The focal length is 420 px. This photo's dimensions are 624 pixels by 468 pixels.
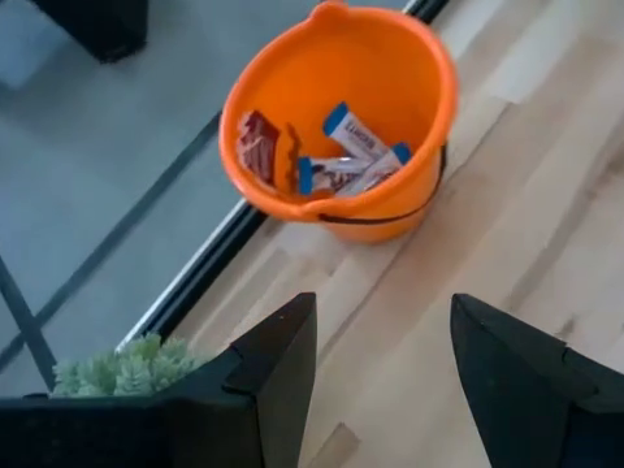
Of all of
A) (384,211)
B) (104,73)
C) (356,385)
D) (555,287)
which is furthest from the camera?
(104,73)

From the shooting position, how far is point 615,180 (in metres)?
0.319

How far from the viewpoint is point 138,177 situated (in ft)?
5.950

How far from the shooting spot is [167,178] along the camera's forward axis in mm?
1746

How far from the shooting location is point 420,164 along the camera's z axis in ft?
0.800

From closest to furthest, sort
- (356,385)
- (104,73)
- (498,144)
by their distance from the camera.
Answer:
(356,385), (498,144), (104,73)

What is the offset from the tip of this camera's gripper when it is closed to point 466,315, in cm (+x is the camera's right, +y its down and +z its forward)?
(1.5, -0.2, -1.7)

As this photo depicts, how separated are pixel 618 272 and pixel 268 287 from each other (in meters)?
0.292

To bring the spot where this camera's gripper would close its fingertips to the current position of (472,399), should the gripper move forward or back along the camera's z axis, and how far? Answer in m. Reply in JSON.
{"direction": "back", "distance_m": 0.019}

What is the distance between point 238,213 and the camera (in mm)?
431

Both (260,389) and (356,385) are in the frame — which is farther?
(356,385)

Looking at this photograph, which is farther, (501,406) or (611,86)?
(611,86)

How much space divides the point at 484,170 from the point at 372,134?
0.105m

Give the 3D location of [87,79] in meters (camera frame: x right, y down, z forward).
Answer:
(-1.120, -0.773, 2.203)

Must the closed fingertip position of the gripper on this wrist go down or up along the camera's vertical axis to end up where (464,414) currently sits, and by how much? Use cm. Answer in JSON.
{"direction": "down", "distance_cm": 11.4}

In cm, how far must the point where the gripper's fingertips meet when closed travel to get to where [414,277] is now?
25.6

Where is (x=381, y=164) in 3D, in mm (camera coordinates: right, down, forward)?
(59, -59, 354)

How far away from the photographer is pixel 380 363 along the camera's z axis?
34.0cm

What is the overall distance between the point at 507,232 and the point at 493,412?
0.951 ft

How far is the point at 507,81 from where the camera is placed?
15.25 inches

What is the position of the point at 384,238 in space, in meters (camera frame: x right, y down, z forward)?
(0.064, 0.004, 0.371)

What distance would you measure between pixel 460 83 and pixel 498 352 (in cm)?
38.7

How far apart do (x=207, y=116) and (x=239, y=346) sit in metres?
1.833

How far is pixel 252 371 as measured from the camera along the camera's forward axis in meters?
0.066

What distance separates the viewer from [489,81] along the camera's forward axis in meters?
0.395

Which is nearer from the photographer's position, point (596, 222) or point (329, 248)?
point (596, 222)

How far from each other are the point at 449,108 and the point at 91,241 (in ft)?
5.971
